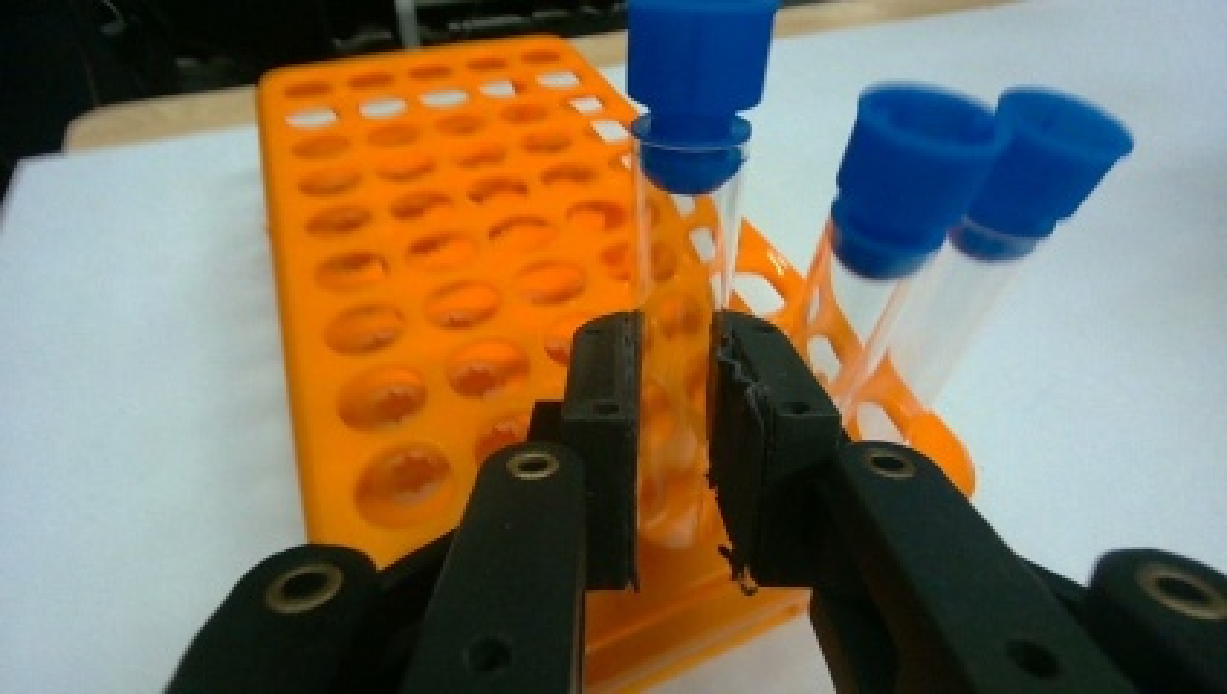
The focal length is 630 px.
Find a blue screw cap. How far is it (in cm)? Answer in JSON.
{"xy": [927, 143], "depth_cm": 6.7}
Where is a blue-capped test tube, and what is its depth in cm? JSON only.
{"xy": [1072, 140], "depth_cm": 7.9}
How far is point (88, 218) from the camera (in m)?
0.25
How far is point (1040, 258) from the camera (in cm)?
25.2
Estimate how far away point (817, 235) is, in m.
0.26
